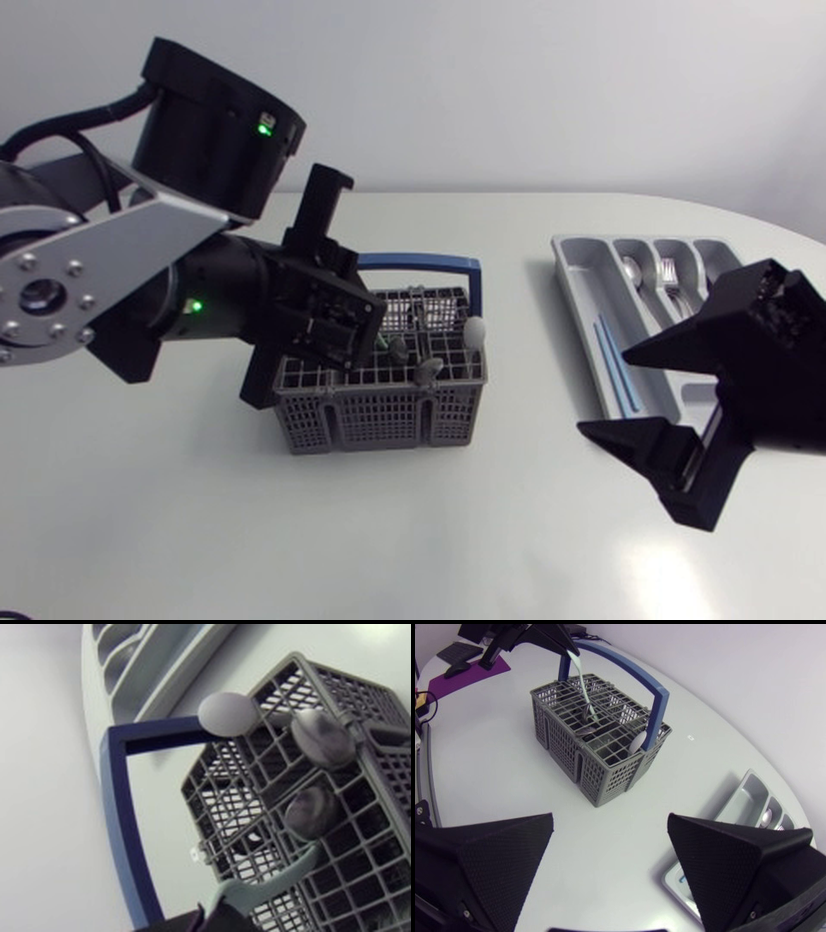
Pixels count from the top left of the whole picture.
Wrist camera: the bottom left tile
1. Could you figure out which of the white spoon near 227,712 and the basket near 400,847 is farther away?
the white spoon
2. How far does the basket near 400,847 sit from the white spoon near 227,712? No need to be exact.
12 cm
